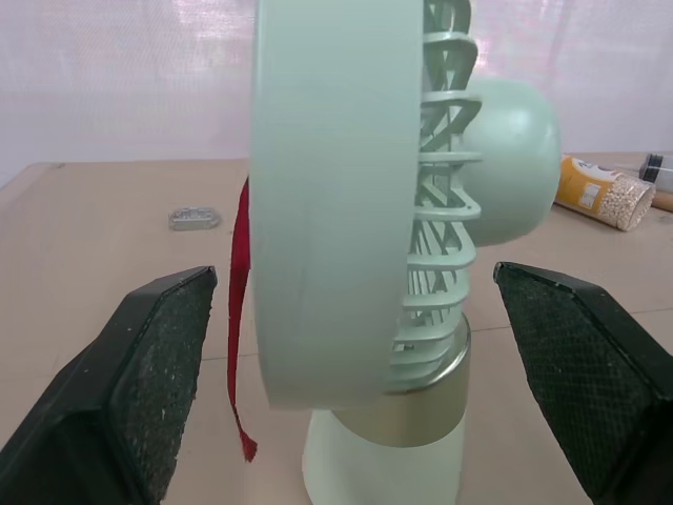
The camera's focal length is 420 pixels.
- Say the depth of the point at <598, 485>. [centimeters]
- 6.5 centimeters
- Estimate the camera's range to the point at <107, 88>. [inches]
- 22.7 inches
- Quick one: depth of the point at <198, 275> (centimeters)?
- 9.0 centimeters
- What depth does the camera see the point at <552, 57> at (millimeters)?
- 734 millimeters
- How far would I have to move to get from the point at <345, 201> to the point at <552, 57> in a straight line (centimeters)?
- 84.8 centimeters
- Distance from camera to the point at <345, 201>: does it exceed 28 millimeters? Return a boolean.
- true
